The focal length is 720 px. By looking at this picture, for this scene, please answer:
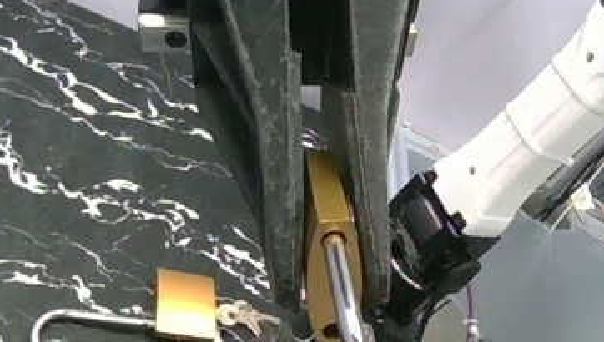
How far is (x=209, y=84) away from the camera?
20.3 cm

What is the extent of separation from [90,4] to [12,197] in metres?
0.279

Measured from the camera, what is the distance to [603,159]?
0.851 meters

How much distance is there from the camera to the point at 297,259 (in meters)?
0.161

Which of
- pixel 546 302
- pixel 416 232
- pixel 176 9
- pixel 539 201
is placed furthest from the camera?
pixel 539 201

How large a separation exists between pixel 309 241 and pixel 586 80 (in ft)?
1.258

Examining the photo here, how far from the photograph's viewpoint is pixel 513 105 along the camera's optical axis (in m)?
0.535

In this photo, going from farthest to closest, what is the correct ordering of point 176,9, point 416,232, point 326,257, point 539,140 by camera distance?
point 416,232, point 539,140, point 176,9, point 326,257

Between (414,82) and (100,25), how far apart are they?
1.136ft

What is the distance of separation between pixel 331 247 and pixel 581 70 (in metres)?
0.390

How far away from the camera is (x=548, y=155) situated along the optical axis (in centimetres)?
52.1

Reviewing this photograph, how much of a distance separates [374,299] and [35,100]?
0.548 meters

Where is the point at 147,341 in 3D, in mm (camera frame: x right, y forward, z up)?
(-112, 534, -125)

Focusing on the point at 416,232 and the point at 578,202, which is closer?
the point at 416,232

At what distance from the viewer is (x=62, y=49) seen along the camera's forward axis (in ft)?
2.327

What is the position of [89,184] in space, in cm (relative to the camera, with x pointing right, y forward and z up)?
(-17.0, 61.1, -1.3)

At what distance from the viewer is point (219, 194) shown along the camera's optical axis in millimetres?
673

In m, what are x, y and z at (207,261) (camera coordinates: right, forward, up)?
(-0.077, 0.611, -0.076)

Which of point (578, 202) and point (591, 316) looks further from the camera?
point (578, 202)

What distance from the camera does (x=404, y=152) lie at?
864 millimetres

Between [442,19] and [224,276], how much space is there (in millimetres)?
389

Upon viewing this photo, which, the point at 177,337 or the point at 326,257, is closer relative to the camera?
the point at 326,257

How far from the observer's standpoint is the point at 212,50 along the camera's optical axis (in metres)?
0.189
